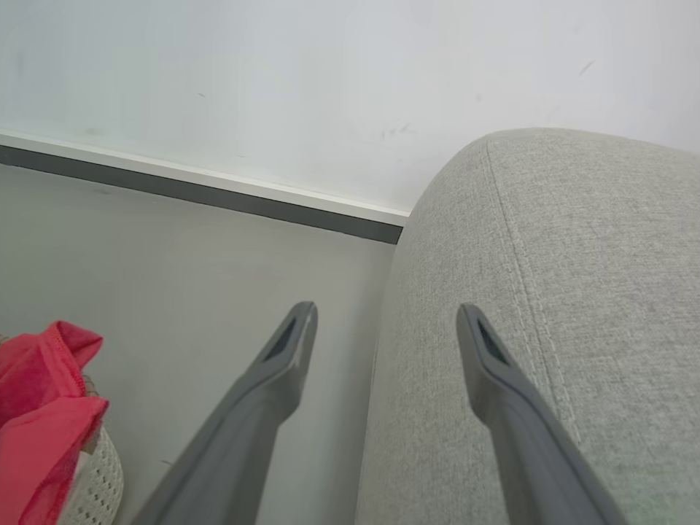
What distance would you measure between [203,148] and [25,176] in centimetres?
32.9

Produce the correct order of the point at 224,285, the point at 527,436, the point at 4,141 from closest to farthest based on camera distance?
the point at 527,436, the point at 224,285, the point at 4,141

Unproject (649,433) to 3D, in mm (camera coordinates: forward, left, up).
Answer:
(91, -90, -51)

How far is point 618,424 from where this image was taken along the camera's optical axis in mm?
96

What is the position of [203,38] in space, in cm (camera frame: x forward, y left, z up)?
(51.3, 19.6, 30.2)

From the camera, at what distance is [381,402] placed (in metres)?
0.210

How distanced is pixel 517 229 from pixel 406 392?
0.341ft

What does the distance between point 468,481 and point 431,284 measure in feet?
0.374

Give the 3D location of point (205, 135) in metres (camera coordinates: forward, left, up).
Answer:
(0.611, 0.231, 0.204)

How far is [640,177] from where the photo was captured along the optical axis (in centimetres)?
19.2

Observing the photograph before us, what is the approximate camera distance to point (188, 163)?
2.136 feet

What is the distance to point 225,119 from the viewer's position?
1.924ft

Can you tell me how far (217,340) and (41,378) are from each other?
234 mm

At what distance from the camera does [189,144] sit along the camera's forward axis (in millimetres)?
625

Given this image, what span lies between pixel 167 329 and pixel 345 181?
1.160 ft

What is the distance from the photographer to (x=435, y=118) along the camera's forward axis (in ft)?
1.721

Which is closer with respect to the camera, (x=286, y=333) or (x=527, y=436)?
(x=527, y=436)

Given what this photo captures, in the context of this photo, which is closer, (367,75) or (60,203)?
(367,75)

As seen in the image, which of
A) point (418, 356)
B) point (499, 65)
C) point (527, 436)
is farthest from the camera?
point (499, 65)

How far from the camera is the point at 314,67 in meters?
0.512

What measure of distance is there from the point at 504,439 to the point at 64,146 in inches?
32.21

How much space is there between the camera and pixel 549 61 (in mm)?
447

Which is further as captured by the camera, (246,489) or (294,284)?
(294,284)
